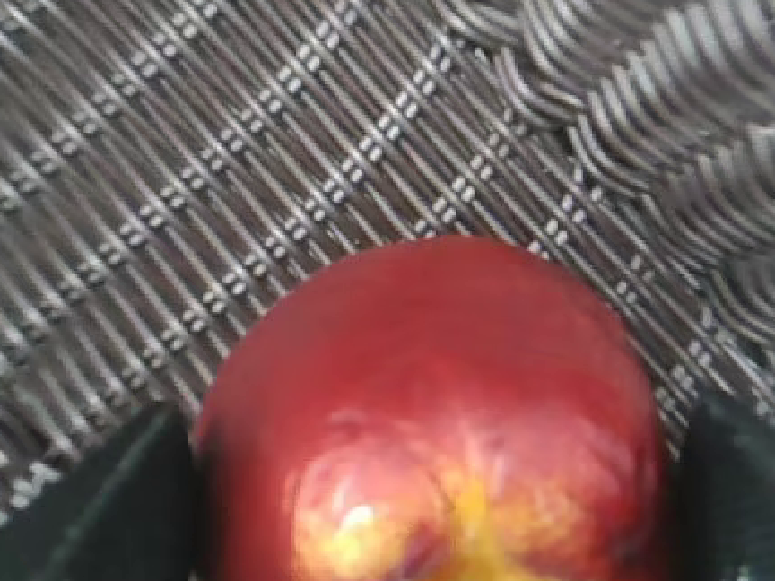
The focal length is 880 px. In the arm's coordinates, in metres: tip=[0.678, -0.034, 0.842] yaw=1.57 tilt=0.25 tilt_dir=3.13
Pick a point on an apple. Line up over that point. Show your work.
Apple: at (436, 508)
Spot straight below the gripper: (442, 473)
Error right in the picture: about -0.001 m
Error up in the picture: about 0.007 m (measured parallel to the ground, though from here the point appears below the landing spot)
Picture right, in the arm's axes = (cos(yaw), sin(yaw)) = (cos(1.57), sin(1.57)) = (0.001, 1.000)
Picture up, in the arm's axes = (-sin(yaw), cos(yaw)) = (-1.000, 0.001)
Move = error right * picture right + error up * picture up = -0.001 * (0.001, 1.000) + 0.007 * (-1.000, 0.001) = (-0.007, -0.001) m
Goal = tip + move = (0.678, -0.034) + (-0.007, -0.001) = (0.671, -0.035) m
Length of the move = sqrt((-0.007)^2 + (-0.001)^2) = 0.007 m
Lined up to begin with (within 0.02 m)? 0.007 < 0.02, so yes
